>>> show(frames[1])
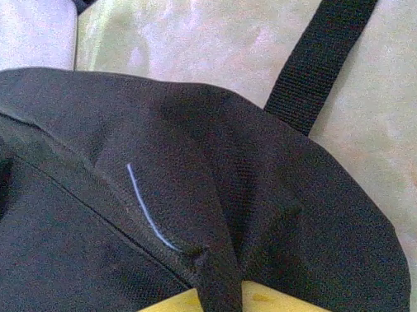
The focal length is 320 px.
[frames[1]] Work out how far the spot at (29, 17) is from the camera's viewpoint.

The distance between the camera and the spot at (29, 17) comes out to 339 millimetres.

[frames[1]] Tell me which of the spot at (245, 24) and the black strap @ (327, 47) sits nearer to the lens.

Comparing the spot at (245, 24) and the black strap @ (327, 47), the smaller distance from the camera belongs to the black strap @ (327, 47).

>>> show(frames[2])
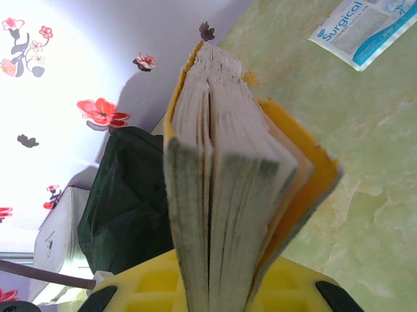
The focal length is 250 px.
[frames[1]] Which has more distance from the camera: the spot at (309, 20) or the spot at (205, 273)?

Between the spot at (205, 273) and the spot at (309, 20), the object deeper in the scene is the spot at (309, 20).

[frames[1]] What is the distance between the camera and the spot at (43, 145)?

The distance between the lens and the spot at (43, 145) is 190 millimetres.

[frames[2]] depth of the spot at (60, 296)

The spot at (60, 296) sits 608 millimetres from the camera.

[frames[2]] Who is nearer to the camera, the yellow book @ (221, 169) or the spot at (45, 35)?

Between the yellow book @ (221, 169) and the spot at (45, 35), the one that comes first in depth is the yellow book @ (221, 169).

